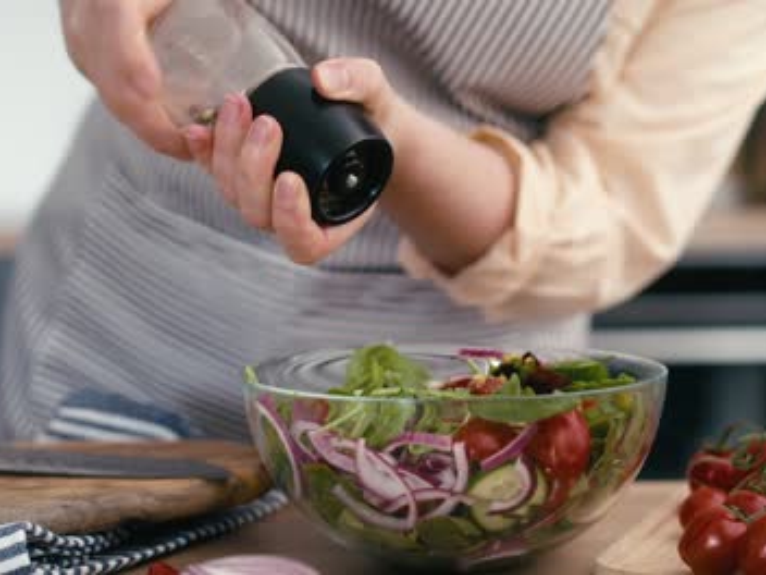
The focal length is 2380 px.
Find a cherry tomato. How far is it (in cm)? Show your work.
Location: (562, 445)
Edges: (558, 475), (566, 412)
Span in pixels = √((566 - 558)² + (475 - 412)²) = 64 px
Actual span ≈ 3.4 cm
Depth = focal length × actual span / span in pixels = 2380 × 3.4 / 64 = 126.4 cm
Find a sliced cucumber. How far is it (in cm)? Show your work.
Location: (501, 493)
Edges: (471, 512), (542, 480)
Span in pixels = √((542 - 471)² + (512 - 480)²) = 78 px
Actual span ≈ 4.2 cm
Depth = focal length × actual span / span in pixels = 2380 × 4.2 / 78 = 128.2 cm
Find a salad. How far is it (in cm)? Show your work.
Location: (458, 449)
Edges: (266, 458), (649, 441)
Span in pixels = √((649 - 266)² + (458 - 441)²) = 383 px
Actual span ≈ 20.5 cm
Depth = focal length × actual span / span in pixels = 2380 × 20.5 / 383 = 127.4 cm
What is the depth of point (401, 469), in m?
1.254
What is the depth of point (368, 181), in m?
1.366
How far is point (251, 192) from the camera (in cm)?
137.0
